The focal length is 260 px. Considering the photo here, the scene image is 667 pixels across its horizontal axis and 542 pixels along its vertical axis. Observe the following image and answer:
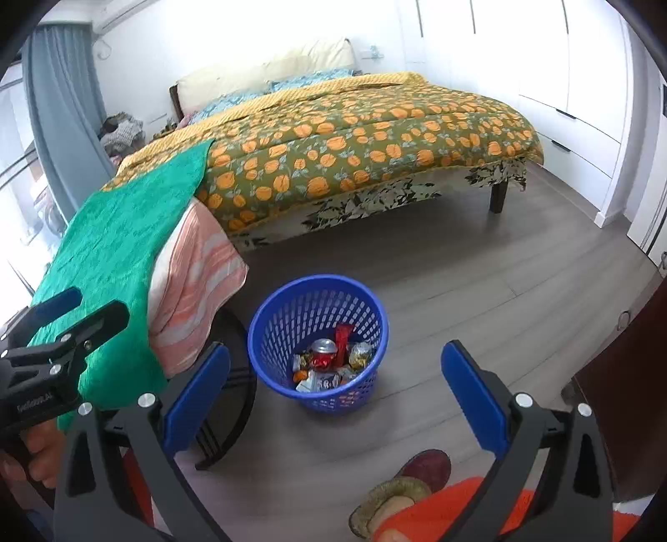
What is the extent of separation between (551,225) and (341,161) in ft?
3.405

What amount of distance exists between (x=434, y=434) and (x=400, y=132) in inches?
30.04

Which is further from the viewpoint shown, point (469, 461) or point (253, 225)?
point (253, 225)

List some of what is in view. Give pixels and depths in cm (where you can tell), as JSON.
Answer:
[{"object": "blue mesh basket", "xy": [334, 402]}, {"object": "striped pink cloth", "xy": [196, 275], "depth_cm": 37.7}, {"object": "red drink can", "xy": [324, 350], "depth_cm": 54.2}]

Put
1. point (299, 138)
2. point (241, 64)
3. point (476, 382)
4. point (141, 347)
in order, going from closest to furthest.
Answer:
1. point (476, 382)
2. point (141, 347)
3. point (299, 138)
4. point (241, 64)

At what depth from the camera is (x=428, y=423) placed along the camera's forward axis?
50.2 cm

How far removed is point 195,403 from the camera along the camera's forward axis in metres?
0.076

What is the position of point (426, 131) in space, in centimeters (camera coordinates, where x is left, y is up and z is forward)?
(-26.0, 40.0, 59.8)

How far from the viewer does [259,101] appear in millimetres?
1070

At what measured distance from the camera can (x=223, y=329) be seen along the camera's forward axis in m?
0.772

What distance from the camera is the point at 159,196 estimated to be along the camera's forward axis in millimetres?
486

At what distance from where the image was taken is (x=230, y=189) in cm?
57.7

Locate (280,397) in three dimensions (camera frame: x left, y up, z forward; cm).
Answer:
(13.6, -31.5, 60.5)

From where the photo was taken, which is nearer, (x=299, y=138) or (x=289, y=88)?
(x=299, y=138)

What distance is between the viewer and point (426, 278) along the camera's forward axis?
79.1cm

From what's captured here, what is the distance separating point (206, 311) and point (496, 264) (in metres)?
0.888

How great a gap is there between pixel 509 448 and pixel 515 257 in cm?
97.4

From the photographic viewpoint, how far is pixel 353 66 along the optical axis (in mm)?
1807
